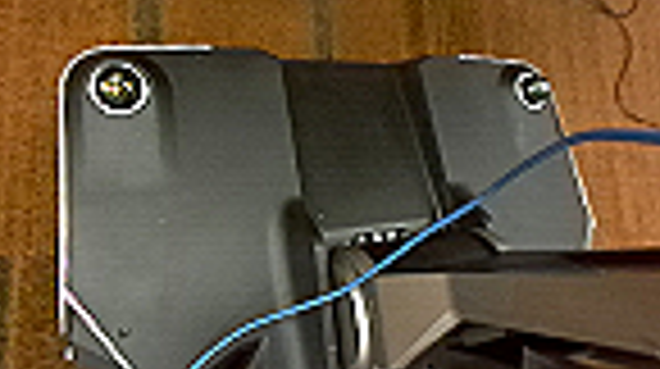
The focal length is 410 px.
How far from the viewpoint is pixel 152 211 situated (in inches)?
15.89

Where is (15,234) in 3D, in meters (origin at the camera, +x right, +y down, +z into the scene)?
(-0.460, 0.073, 0.602)

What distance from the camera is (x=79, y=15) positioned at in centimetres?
66.7

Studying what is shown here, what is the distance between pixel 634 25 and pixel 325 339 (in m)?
1.26

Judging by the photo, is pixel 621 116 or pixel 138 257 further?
pixel 621 116

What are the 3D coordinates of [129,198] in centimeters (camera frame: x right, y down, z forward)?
(-19.3, 1.3, 39.7)

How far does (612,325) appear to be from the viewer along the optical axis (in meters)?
0.18

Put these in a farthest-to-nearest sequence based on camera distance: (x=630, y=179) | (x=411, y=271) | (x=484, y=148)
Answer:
(x=630, y=179), (x=484, y=148), (x=411, y=271)

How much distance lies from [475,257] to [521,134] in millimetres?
277

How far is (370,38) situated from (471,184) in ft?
1.51

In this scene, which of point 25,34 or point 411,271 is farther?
point 25,34

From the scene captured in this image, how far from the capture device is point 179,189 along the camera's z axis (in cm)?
41.3

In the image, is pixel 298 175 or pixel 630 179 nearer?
pixel 298 175

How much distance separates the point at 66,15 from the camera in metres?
0.66

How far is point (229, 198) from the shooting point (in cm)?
42.4

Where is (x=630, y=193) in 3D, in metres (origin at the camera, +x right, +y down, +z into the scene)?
(0.755, 0.023, 1.042)

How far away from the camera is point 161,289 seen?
39.6cm

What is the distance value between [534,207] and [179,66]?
47.1 centimetres

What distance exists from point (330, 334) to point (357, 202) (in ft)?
0.51

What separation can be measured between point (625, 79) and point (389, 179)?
95.5cm

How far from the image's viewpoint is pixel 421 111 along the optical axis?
53.1cm

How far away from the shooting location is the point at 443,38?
915mm

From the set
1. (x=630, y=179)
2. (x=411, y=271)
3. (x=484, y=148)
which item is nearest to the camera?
(x=411, y=271)
